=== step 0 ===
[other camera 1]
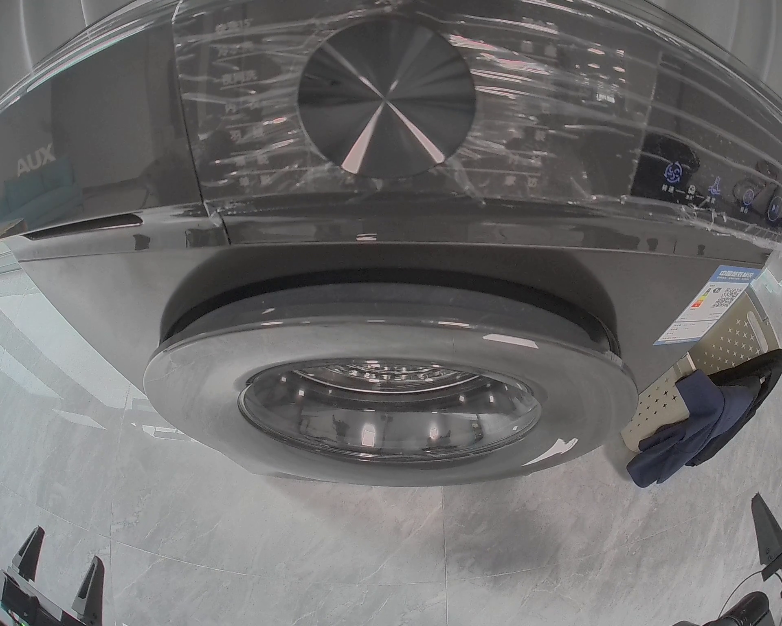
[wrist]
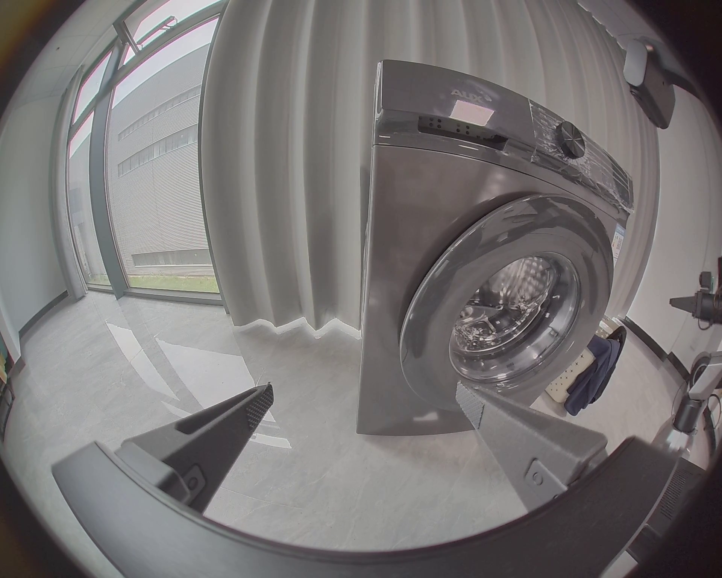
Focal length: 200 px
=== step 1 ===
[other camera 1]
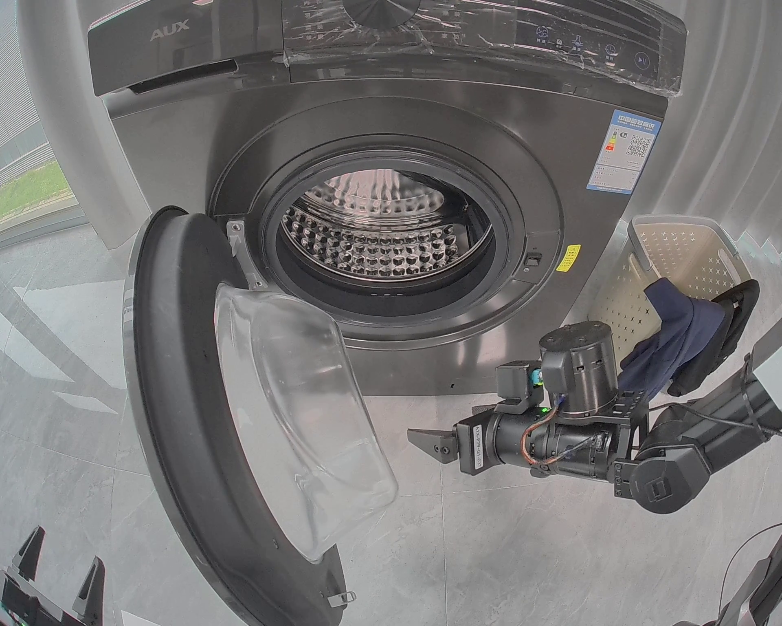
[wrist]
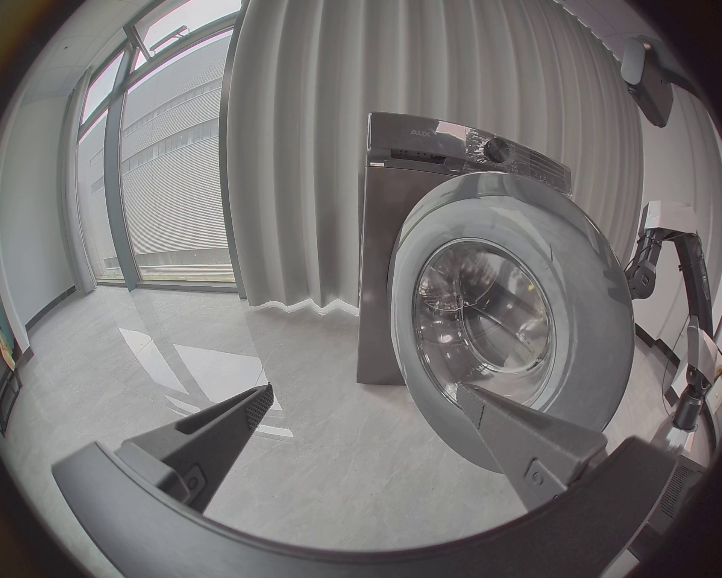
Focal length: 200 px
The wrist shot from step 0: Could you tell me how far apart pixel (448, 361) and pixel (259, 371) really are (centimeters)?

74.0 cm

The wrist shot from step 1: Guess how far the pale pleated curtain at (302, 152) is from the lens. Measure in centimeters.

78.7 cm

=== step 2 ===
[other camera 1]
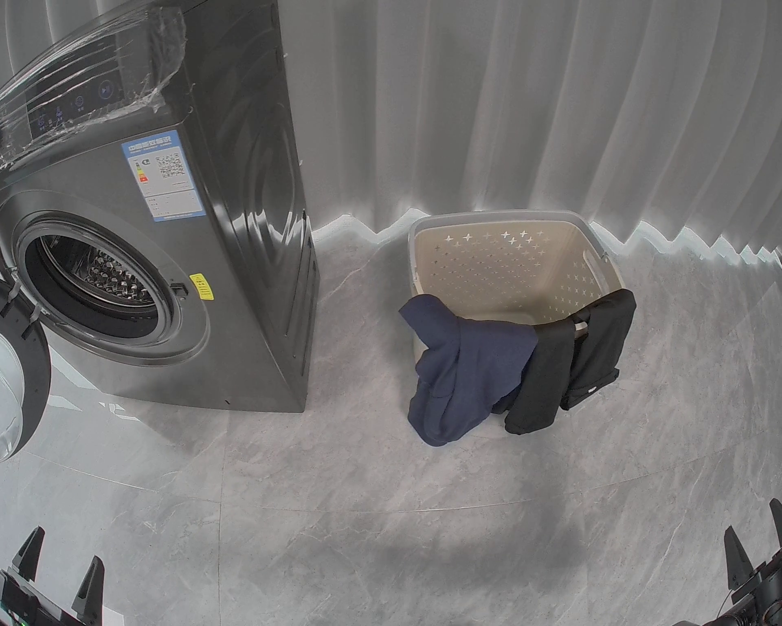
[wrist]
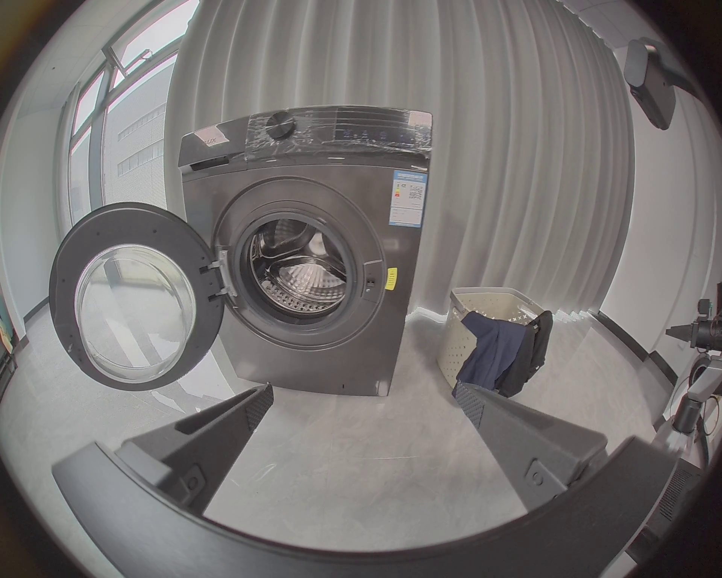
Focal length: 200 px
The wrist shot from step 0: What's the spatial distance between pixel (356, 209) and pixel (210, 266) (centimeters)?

102.5 cm

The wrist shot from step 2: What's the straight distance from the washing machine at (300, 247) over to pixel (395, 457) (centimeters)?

78.4 cm

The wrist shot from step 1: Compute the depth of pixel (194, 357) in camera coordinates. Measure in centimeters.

73.6 cm

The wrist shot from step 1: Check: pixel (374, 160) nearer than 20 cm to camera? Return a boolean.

False

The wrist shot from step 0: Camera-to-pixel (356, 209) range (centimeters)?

69.0 cm

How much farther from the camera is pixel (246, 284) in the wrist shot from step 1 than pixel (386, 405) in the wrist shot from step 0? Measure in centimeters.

61.2 cm

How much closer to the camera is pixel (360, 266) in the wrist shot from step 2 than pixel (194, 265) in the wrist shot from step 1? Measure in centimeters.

83.2 cm

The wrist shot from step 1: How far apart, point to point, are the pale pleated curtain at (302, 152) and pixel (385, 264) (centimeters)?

73.9 cm

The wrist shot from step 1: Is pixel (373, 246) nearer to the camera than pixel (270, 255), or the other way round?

Pixel (373, 246)

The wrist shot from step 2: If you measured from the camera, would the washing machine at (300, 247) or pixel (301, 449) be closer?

Pixel (301, 449)

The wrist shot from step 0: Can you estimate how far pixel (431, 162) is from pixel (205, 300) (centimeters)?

149.3 cm

